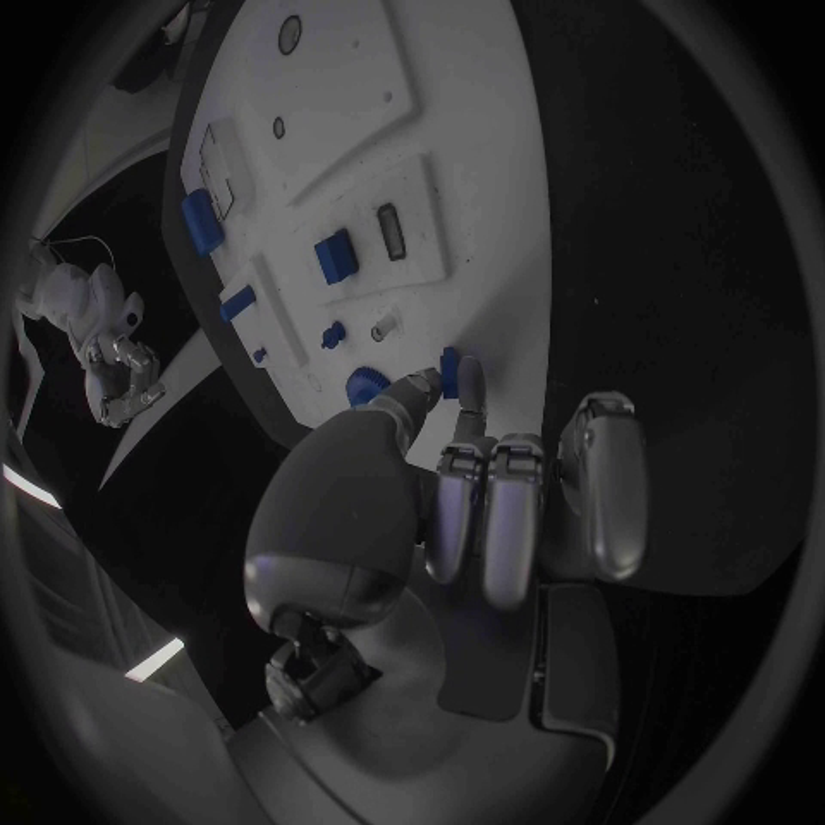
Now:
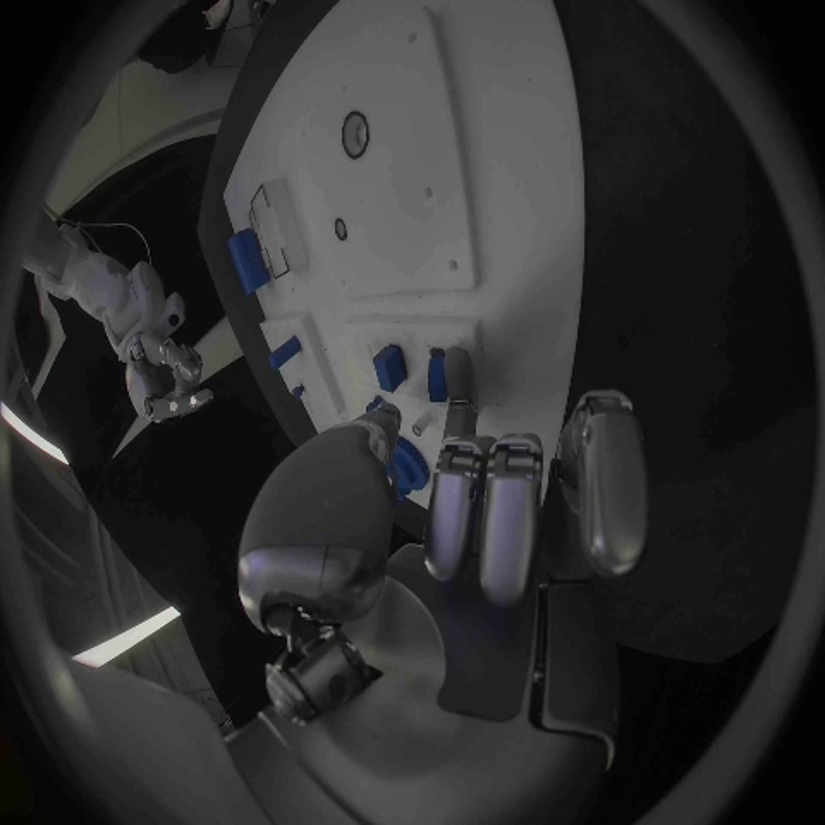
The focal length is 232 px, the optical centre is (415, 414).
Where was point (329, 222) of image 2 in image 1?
[268, 129]
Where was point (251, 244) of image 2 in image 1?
[204, 204]
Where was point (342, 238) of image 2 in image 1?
[281, 135]
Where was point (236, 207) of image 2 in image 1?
[191, 177]
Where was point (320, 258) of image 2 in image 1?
[265, 180]
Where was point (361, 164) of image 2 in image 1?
[295, 55]
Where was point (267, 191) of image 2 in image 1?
[213, 129]
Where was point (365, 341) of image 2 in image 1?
[311, 245]
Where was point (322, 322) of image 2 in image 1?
[273, 257]
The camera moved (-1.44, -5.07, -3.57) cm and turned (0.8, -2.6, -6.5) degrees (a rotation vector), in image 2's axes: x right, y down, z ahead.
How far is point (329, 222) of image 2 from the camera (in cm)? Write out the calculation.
In image 1: (268, 129)
Lens distortion: too large to triangulate
Depth by eye: about 13.0 cm
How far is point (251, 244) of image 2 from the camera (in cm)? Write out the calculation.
In image 1: (204, 204)
Lens distortion: too large to triangulate
Depth by eye: about 19.4 cm
